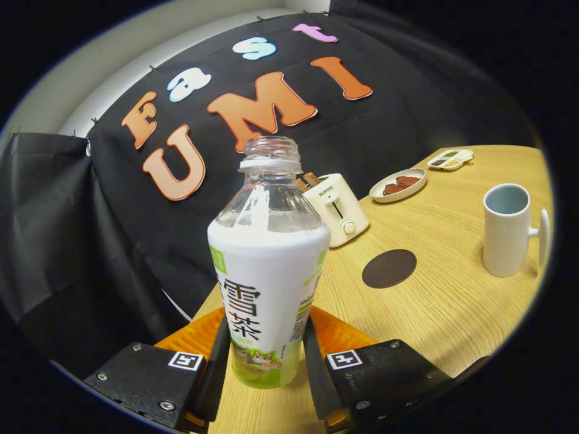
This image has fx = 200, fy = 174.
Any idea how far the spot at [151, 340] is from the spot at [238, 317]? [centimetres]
About 82.1 cm apart.

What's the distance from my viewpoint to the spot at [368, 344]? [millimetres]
Roughly 79 mm from the viewpoint.

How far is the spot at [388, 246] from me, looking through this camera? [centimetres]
The depth is 34.5 cm.

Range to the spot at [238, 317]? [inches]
3.4 in, roughly.

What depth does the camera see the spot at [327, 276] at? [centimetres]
It's 34.9 cm away.

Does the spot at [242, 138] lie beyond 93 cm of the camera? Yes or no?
No

